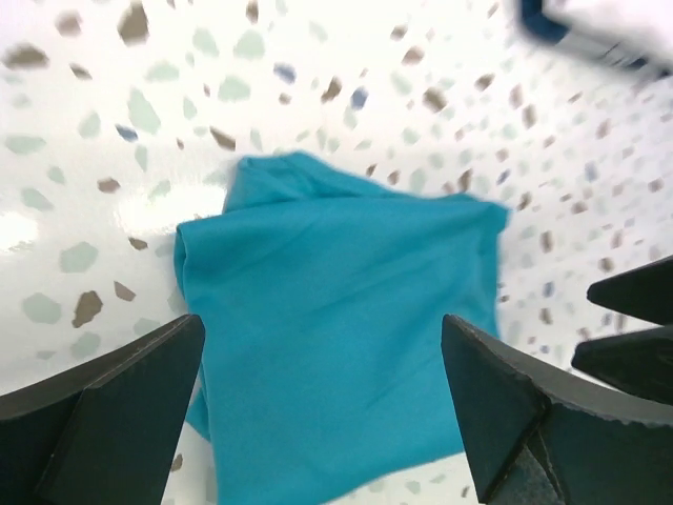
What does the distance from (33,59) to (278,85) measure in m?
0.133

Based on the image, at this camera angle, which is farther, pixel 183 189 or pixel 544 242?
pixel 544 242

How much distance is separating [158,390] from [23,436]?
47mm

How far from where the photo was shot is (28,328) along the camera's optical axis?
209 mm

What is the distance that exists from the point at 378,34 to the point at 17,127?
24.1 cm

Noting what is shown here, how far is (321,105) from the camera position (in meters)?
0.286

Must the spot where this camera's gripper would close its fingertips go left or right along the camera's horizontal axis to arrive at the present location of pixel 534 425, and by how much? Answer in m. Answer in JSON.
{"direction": "right", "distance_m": 0.045}

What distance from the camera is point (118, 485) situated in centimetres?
9.1

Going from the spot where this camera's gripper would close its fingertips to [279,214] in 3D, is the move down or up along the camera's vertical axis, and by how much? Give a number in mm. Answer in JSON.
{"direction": "up", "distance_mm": 49}

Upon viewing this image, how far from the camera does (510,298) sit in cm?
36.7

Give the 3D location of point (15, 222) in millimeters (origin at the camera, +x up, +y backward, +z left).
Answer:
(17, -207, 168)

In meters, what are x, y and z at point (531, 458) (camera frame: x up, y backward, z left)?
(-0.040, -0.080, -0.037)

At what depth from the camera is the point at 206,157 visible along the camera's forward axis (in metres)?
0.251

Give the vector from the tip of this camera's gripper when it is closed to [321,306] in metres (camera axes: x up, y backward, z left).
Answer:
(-0.007, -0.109, 0.006)

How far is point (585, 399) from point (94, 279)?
23.4 centimetres

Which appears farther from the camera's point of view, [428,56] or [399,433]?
[428,56]

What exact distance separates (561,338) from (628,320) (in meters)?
0.114

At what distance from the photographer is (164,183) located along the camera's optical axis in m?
0.240

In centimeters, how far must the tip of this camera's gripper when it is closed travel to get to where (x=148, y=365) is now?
6.1

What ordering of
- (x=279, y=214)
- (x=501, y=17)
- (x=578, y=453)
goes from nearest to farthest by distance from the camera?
1. (x=578, y=453)
2. (x=279, y=214)
3. (x=501, y=17)

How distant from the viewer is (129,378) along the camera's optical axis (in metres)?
0.095

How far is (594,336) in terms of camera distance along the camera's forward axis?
421mm

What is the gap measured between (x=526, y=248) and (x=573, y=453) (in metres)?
0.341

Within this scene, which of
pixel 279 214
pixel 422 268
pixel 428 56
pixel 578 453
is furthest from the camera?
pixel 428 56

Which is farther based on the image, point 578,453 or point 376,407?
point 376,407

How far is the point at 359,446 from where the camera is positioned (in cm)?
25.5

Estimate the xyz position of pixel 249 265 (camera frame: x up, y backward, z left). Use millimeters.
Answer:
(-6, -238, 54)
